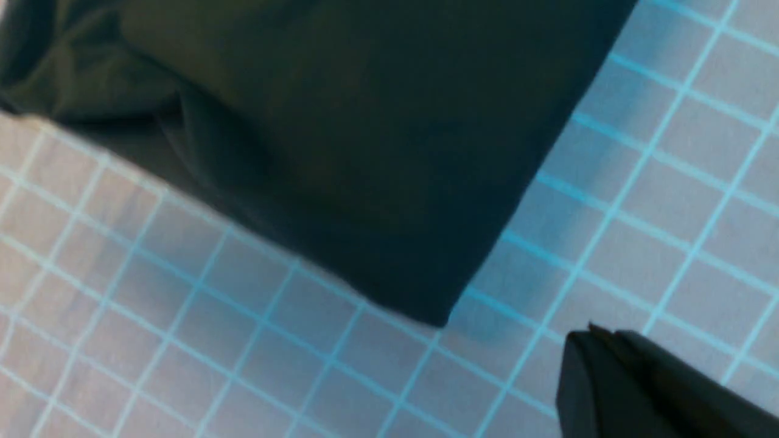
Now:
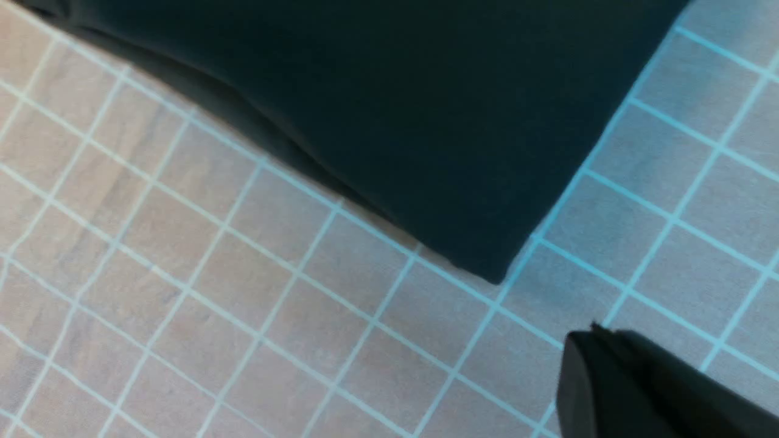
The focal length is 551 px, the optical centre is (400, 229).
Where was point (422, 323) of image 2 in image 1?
[370, 361]
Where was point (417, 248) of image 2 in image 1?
[364, 298]
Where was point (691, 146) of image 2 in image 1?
[588, 206]
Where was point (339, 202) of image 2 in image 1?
[296, 261]
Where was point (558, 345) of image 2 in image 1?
[485, 376]
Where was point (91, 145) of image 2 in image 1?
[80, 219]
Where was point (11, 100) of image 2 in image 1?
[7, 182]
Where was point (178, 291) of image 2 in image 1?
[160, 339]
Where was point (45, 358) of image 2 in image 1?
[49, 398]
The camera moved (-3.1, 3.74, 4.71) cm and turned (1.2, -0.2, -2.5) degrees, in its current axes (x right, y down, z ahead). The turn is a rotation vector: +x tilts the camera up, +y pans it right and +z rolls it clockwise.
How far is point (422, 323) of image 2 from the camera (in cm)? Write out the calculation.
In image 1: (370, 361)
Lens distortion: small
Without the rotation = (370, 361) rotated by (-1.2, 0.2, 2.5) degrees = (366, 372)
Shift in x = 366 − 422 = -56 px
Pixels from centre = 366 − 400 = -34 px
Depth = (focal length × move right − pixels from centre × move ahead) / shift = (551 × (-3.1) − (-34) × 4.71) / (-56) = (-1708.1 − (-160.14)) / (-56) = -1547.96 / (-56) = 27.6 cm
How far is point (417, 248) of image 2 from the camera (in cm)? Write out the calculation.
In image 1: (364, 298)
Lens distortion: small
Without the rotation = (364, 298) rotated by (-1.2, 0.2, 2.5) degrees = (363, 308)
Shift in y = 308 − 248 = 60 px
Pixels from centre = 308 − 229 = 79 px
Depth = (focal length × move down − pixels from centre × move ahead) / shift = (551 × 3.74 − 79 × 4.71) / 60 = (2060.74 − 372.09) / 60 = 1688.65 / 60 = 28.1 cm
